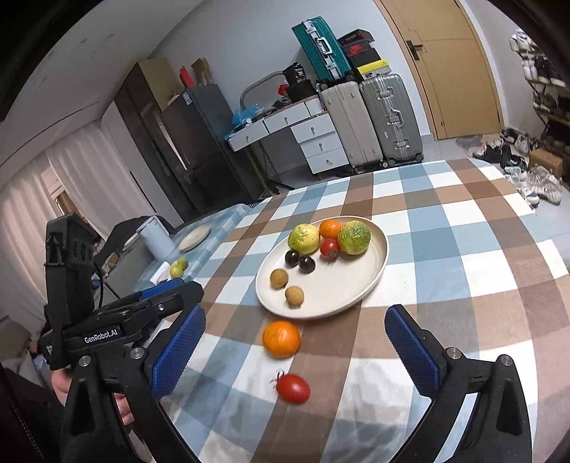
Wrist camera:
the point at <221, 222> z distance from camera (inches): 42.5
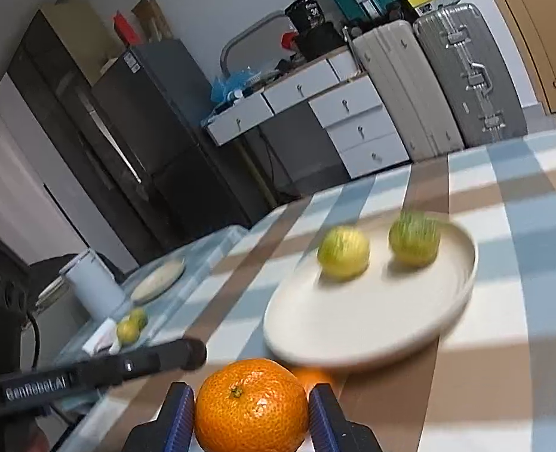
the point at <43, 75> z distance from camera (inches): 103.1
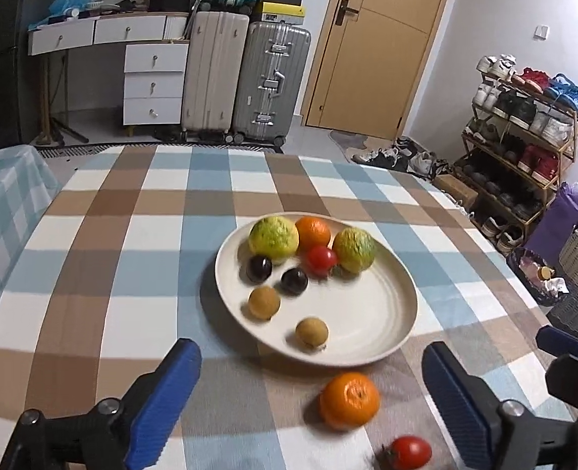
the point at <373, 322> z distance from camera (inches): 12.2
